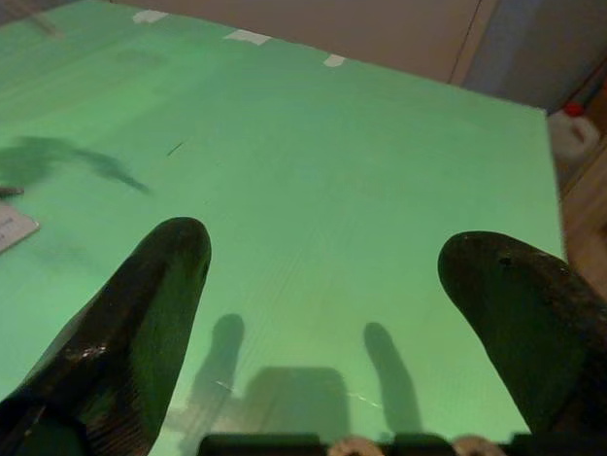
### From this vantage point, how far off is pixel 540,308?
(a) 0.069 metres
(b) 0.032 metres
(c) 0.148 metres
(a)

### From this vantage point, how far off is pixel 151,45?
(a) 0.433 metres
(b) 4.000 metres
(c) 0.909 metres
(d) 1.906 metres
(a)

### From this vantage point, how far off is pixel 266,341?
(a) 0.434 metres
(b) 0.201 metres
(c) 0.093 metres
(b)

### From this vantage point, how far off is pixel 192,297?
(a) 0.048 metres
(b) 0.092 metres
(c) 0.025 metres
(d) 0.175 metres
(b)

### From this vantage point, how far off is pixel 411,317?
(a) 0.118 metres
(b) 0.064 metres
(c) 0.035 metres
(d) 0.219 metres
(d)

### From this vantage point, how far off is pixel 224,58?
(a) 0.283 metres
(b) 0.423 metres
(b)

